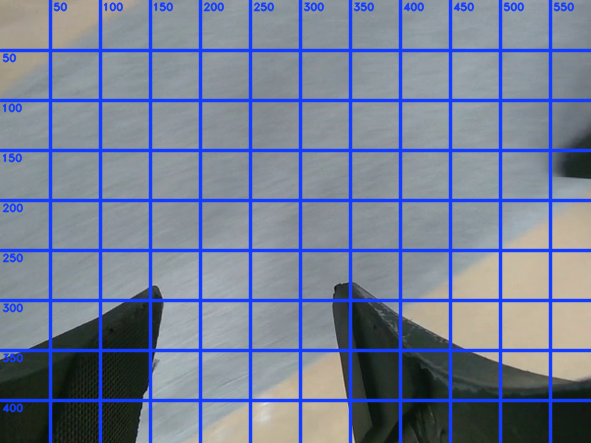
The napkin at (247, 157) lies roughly 0.122 m from the fingertips.
